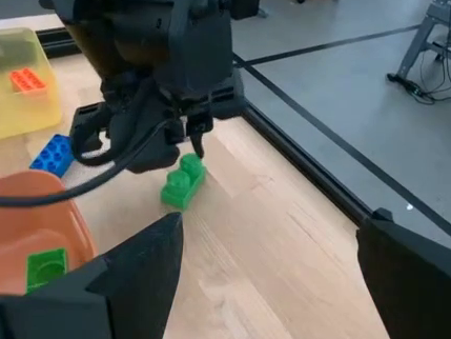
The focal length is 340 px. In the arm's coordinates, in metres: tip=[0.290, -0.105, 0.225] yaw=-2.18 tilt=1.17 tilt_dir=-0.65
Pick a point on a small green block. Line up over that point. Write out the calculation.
Small green block: at (185, 179)
Spot straight below the gripper: below the image
Gap right in the image ≈ -0.046 m
Gap up in the image ≈ 0.203 m
Image right, in the arm's axes = (cos(yaw), sin(yaw)) = (cos(-2.18), sin(-2.18)) = (-0.572, -0.820)
Image up, in the arm's axes = (-sin(yaw), cos(yaw)) = (0.820, -0.572)
Move = gap right × image right + gap up × image up = -0.046 × (-0.572, -0.820) + 0.203 × (0.820, -0.572) = (0.193, -0.078) m
Target = tip + move = (0.290, -0.105) + (0.193, -0.078) = (0.483, -0.183) m
Distance to move = √(0.193² + (-0.078)²) = 0.208 m
Lined up before moving (within 0.02 m)? 0.208 ≥ 0.02, so no
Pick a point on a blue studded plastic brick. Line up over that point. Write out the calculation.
Blue studded plastic brick: at (55, 159)
Spot straight below the gripper: below the image
Gap right in the image ≈ -0.204 m
Gap up in the image ≈ 0.232 m
Image right, in the arm's axes = (cos(yaw), sin(yaw)) = (cos(-2.18), sin(-2.18)) = (-0.572, -0.820)
Image up, in the arm's axes = (-sin(yaw), cos(yaw)) = (0.820, -0.572)
Move = gap right × image right + gap up × image up = -0.204 × (-0.572, -0.820) + 0.232 × (0.820, -0.572) = (0.307, 0.035) m
Target = tip + move = (0.290, -0.105) + (0.307, 0.035) = (0.597, -0.070) m
Distance to move = √(0.307² + 0.035²) = 0.309 m
Lined up before moving (within 0.02 m)? 0.309 ≥ 0.02, so no
